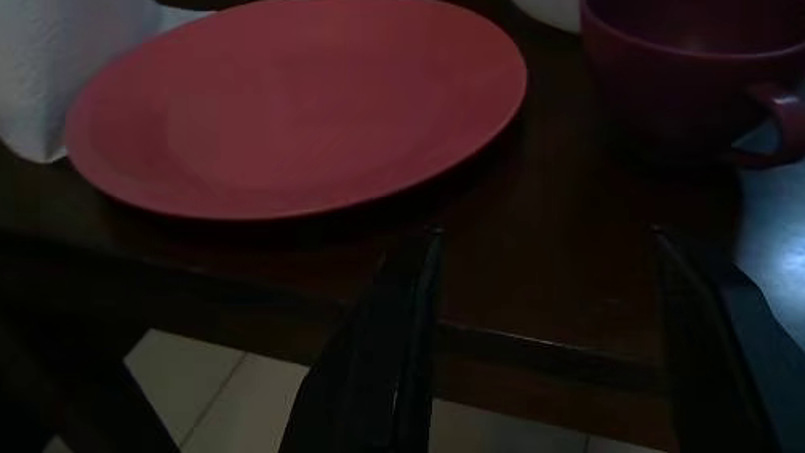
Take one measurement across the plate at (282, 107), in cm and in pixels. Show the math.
Actual span ≈ 20.7 cm
Edge pixels: (66, 131), (526, 80)
Apparent span = √((526 - 66)² + (131 - 80)²) = 463 px
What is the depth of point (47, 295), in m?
0.291
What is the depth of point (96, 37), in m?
0.324
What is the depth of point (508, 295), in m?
0.227
